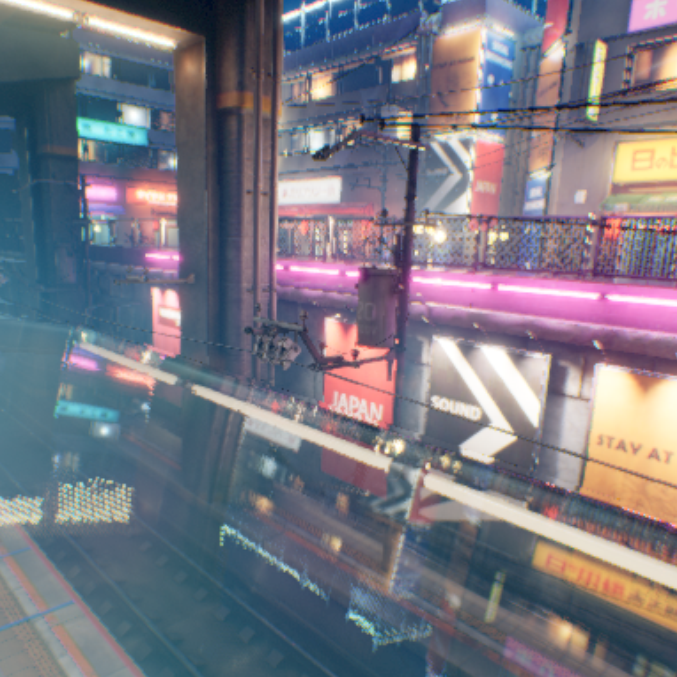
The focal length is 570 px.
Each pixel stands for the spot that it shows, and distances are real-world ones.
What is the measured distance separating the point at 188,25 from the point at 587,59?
13.8 m

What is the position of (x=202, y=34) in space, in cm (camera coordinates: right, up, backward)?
(-336, 740, -1436)

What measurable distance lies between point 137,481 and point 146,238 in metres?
30.9

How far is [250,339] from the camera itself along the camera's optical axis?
15675 millimetres

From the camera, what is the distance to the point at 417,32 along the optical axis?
2889cm

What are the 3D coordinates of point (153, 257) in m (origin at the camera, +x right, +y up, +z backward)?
(-7.77, 3.27, -23.70)

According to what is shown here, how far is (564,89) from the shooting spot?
2225 centimetres

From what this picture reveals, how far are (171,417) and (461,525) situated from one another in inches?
572

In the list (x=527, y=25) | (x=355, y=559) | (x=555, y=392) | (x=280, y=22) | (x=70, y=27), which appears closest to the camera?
(x=555, y=392)

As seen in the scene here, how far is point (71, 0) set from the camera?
40.4 ft

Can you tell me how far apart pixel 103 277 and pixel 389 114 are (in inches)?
602

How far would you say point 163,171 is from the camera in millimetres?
46955

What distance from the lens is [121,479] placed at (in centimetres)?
2012

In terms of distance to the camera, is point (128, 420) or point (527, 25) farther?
point (527, 25)

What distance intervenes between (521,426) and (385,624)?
505 centimetres

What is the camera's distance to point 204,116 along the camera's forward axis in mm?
14719

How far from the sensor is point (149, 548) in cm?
1589

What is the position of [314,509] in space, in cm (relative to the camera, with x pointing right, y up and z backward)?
(-73, -507, -1631)

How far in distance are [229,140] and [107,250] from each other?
14.7 m

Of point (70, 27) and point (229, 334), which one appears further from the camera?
point (70, 27)

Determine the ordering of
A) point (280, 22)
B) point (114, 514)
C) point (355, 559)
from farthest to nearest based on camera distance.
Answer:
point (114, 514)
point (280, 22)
point (355, 559)

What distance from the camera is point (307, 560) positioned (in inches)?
536

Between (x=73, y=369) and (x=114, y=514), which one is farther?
(x=73, y=369)
